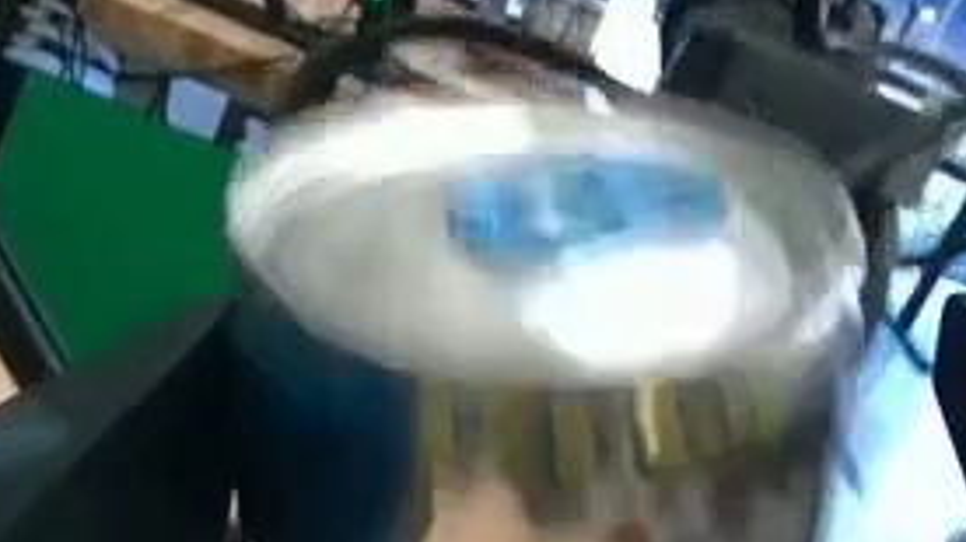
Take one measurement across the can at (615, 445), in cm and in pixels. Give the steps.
Physical size ≈ 4.8 cm
Edge pixels: (246, 445), (827, 445)
Size in the image = 827 - 246 = 581 px
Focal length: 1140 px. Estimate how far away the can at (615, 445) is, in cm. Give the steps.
Distance = focal length * physical size / size in the image = 1140 * 4.8 / 581 = 9.4 cm
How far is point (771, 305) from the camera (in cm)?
9.3
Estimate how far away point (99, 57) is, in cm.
152.0
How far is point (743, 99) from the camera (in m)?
0.227
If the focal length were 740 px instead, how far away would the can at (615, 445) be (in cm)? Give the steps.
Distance = focal length * physical size / size in the image = 740 * 4.8 / 581 = 6.1 cm
